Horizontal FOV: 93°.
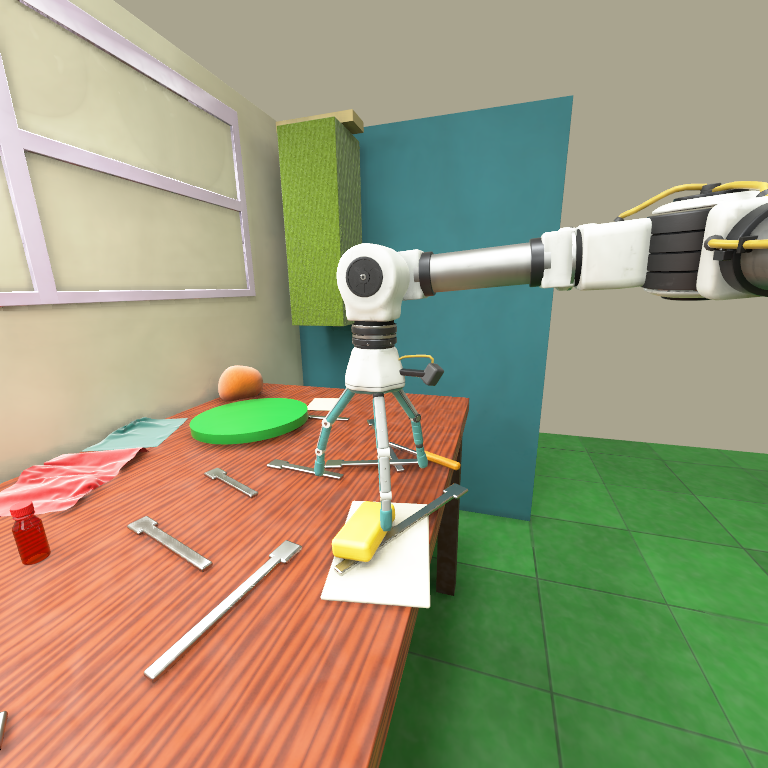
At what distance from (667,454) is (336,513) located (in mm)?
2821

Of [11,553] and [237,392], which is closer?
[11,553]

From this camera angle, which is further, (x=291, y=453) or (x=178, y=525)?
(x=291, y=453)

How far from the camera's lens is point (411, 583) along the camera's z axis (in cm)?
48.3

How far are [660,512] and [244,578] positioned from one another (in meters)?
2.19

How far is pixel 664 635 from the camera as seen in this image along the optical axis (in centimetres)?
123.4

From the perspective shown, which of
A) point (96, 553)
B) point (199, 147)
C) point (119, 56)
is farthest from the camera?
point (199, 147)

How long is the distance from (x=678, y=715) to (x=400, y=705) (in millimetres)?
769

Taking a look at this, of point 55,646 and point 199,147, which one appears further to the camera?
point 199,147

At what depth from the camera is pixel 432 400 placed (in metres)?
1.28

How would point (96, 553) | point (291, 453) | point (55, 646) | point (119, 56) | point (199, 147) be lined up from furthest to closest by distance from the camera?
point (199, 147) > point (119, 56) > point (291, 453) > point (96, 553) > point (55, 646)

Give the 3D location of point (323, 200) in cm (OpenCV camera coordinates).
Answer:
(-24.1, -73.1, 144.6)

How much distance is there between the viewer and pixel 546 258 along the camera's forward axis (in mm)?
435

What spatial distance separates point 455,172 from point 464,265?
4.379 feet

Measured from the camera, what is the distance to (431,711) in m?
1.02

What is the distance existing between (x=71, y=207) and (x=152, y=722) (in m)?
1.08

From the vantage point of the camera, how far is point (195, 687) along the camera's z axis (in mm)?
366

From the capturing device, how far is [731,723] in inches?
38.79

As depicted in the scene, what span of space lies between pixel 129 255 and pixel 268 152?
35.43 inches

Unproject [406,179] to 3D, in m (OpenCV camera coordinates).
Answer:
(0.100, -0.910, 1.614)

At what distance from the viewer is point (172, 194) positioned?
1.16 meters

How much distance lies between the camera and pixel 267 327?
168.5 cm

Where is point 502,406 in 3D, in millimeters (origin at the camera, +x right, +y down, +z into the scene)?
(568, 108, 1738)
